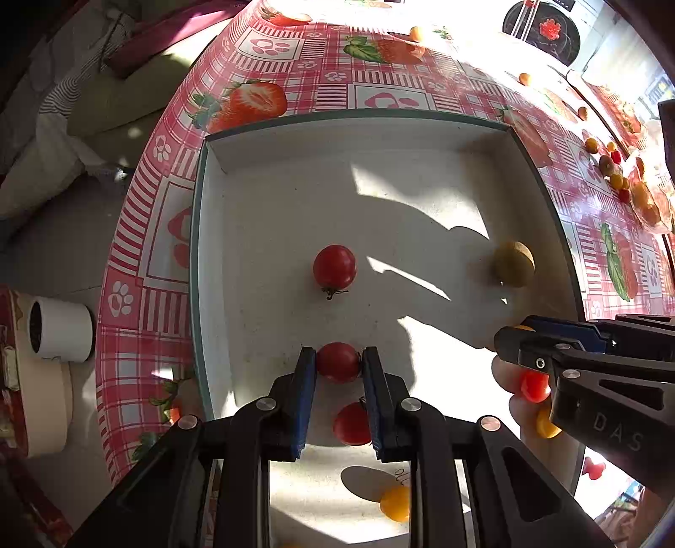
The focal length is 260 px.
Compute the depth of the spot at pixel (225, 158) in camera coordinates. 0.139 m.
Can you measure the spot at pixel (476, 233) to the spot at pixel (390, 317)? 0.080 m.
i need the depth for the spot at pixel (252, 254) 0.142 m.
